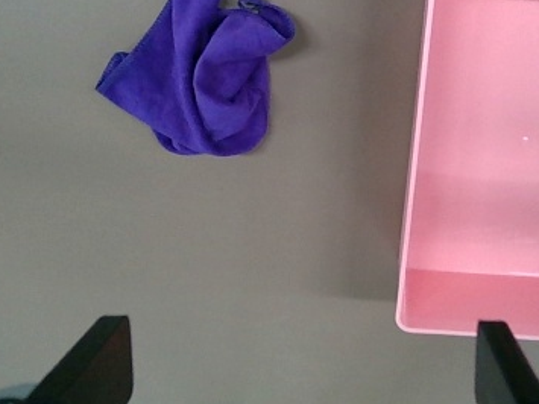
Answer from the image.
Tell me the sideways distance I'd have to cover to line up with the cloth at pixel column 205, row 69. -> Left: 11.4 cm
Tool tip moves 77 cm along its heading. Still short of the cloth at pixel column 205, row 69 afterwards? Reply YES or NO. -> NO
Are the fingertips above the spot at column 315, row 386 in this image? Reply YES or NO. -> YES
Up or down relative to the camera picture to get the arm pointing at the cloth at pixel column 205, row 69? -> Up
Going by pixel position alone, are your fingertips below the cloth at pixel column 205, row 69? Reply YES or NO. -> YES
